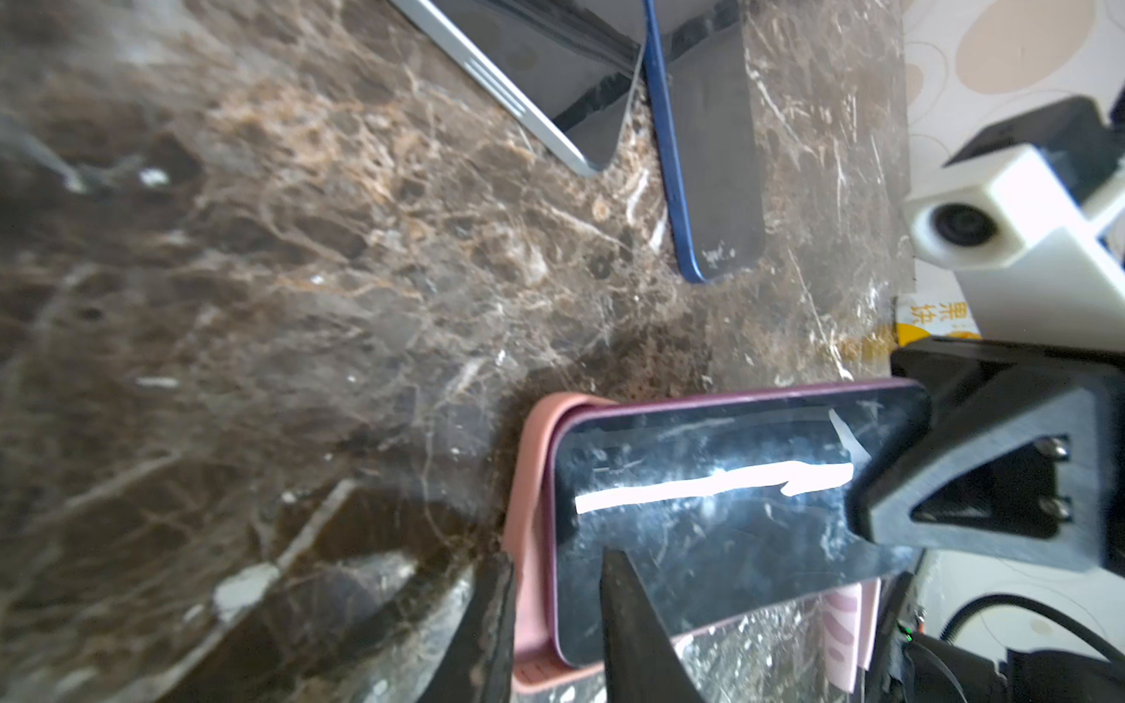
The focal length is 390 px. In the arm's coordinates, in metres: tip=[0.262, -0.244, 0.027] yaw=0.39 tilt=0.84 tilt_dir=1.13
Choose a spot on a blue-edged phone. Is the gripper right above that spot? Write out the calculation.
Blue-edged phone: pixel (697, 47)
Spot straight below the gripper: (527, 564)
Gap right in the picture ≈ 0.081 m
Gap up in the picture ≈ 0.172 m
Picture right, in the arm's axes = (cos(yaw), sin(yaw)) = (cos(0.39), sin(0.39)) = (0.925, 0.380)
Picture up, in the arm's axes = (-sin(yaw), cos(yaw)) = (-0.380, 0.925)
Move = gap right × picture right + gap up × picture up = 0.081 × (0.925, 0.380) + 0.172 × (-0.380, 0.925) = (0.010, 0.190) m
New position = tip + move = (0.262, -0.244) + (0.010, 0.190) = (0.272, -0.054) m
Distance to move = √(0.010² + 0.190²) = 0.190 m
Lined up (within 0.02 m)? 0.190 ≥ 0.02, so no
